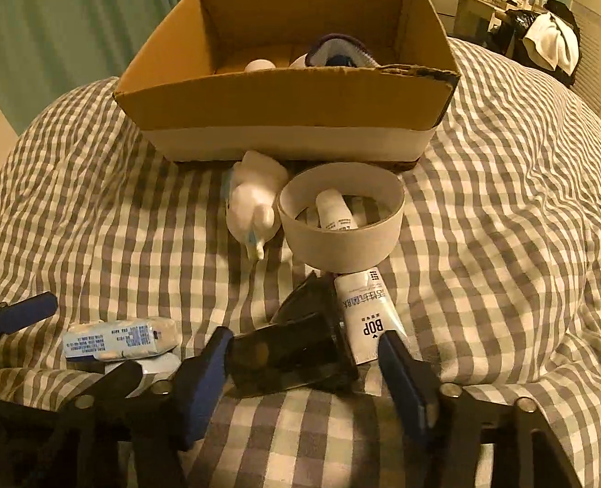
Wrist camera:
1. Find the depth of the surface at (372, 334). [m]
0.133 m
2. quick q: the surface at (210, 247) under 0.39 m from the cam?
yep
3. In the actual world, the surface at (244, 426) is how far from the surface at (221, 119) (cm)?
17.2 cm
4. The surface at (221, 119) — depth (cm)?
16.7 cm
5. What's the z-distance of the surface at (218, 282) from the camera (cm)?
19.1 cm
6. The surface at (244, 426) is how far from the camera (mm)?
87 mm
